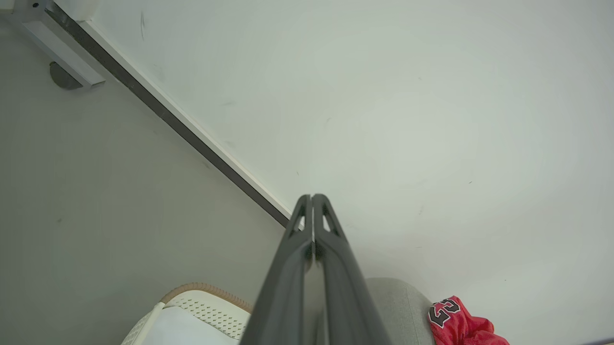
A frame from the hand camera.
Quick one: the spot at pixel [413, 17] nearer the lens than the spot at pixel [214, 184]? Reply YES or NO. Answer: YES
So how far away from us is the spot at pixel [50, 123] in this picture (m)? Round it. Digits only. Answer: 0.45
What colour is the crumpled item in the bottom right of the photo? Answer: Mostly bright red
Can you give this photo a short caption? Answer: Gripper in front of a pale wall
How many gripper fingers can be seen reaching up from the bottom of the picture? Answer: There are two gripper fingers.
